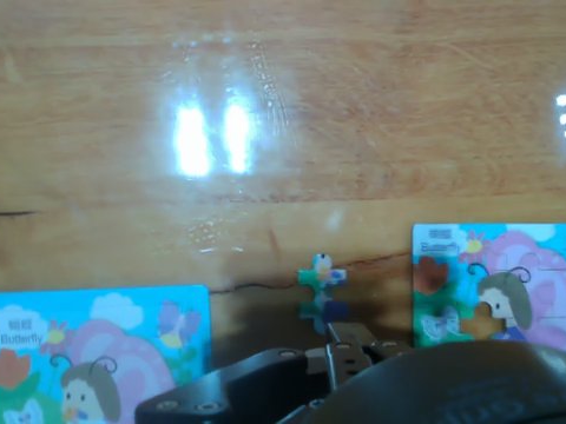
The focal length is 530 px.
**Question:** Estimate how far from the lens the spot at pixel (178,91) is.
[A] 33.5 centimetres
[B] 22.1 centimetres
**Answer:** [A]

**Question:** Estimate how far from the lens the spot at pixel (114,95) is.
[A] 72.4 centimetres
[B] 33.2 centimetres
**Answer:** [B]

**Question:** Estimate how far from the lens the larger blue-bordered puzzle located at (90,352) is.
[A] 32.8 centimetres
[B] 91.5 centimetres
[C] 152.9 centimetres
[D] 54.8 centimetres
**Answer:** [A]

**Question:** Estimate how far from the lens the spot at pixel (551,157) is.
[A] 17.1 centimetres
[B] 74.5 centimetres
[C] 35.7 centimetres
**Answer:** [C]

